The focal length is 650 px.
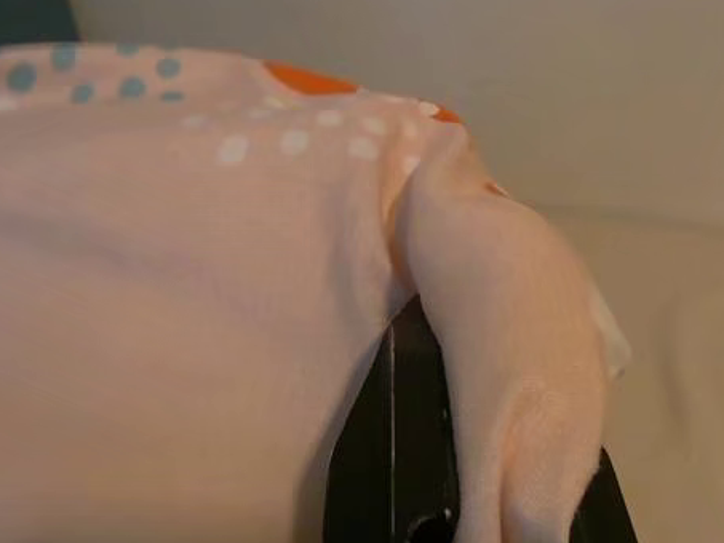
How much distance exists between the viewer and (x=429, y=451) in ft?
0.234

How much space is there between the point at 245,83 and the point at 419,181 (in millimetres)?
54

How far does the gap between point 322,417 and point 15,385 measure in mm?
46

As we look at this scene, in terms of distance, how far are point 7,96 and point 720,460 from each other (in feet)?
2.003

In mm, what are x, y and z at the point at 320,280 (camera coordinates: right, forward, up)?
(-7, 112, -1)

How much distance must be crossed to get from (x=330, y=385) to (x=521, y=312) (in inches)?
1.31

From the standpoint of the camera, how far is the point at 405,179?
0.119m

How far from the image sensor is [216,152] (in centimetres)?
12.6

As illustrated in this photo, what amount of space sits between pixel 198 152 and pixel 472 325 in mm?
70

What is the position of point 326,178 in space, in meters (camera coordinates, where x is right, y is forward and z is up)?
(-0.007, 0.122, 0.018)

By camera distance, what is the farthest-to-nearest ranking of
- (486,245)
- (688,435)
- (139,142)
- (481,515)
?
(688,435), (139,142), (486,245), (481,515)

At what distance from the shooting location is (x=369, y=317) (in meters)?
0.105

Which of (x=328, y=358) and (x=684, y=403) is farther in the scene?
(x=684, y=403)

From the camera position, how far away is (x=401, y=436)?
73 millimetres

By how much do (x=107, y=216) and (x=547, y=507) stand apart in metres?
0.089

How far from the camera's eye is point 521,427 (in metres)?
0.069

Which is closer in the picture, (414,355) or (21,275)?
(414,355)

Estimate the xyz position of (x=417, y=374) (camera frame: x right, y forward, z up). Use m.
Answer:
(0.007, 0.081, -0.013)

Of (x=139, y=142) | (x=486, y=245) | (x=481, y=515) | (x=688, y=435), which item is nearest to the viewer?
(x=481, y=515)

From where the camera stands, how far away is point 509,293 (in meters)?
0.082

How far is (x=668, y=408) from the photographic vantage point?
61.2 cm

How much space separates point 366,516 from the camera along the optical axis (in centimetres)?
6.6

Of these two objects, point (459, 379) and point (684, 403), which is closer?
point (459, 379)
